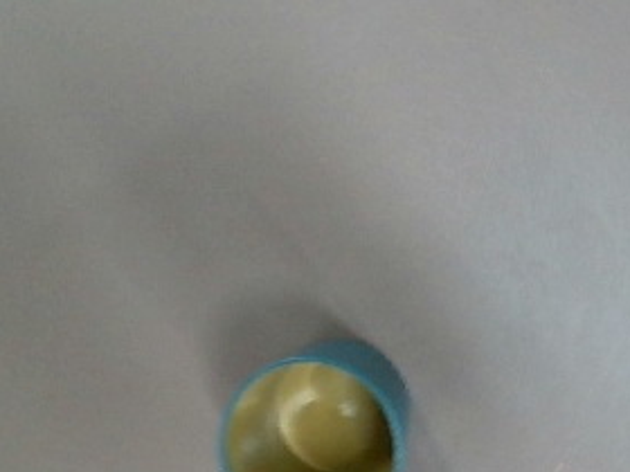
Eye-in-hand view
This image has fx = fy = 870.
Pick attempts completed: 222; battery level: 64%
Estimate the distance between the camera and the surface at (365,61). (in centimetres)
~46.7 cm
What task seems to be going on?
It isn't clear from one photo, but the camera may be moving toward a cup to pick it up.
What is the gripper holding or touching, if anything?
Nothing that can be seen
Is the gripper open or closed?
The gripper can't be seen in this photo, so it isn't possible to tell.
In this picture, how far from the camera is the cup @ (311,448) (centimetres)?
~46.4 cm
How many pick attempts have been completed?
222 pick attempts have been completed.
